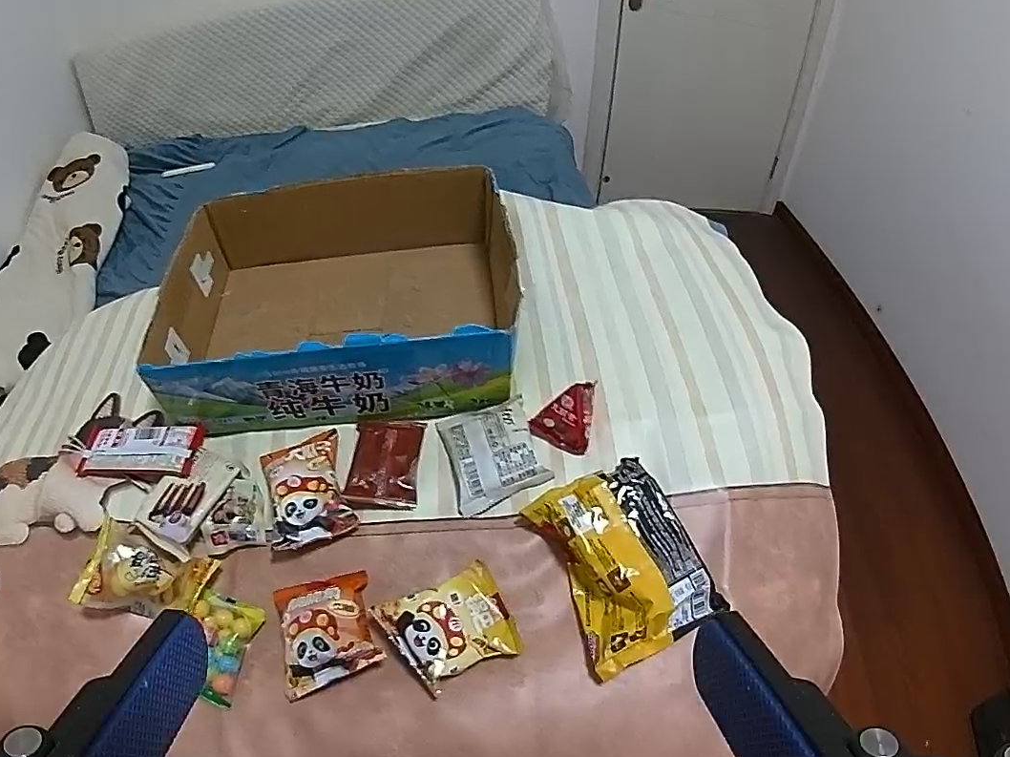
the white biscuit packet at 492,451 aperture needed	0.070m
closer to viewer the small red packet at 560,421 vs the cardboard box at 344,300	The small red packet
